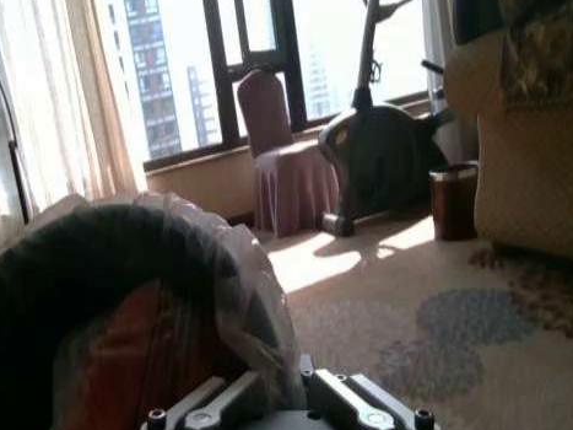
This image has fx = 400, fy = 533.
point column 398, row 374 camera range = 3.8 ft
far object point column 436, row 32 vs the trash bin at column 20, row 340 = point column 436, row 32
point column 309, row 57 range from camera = 11.3 ft
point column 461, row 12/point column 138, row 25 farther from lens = point column 138, row 25
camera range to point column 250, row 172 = 10.4 ft
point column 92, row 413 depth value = 0.6 ft
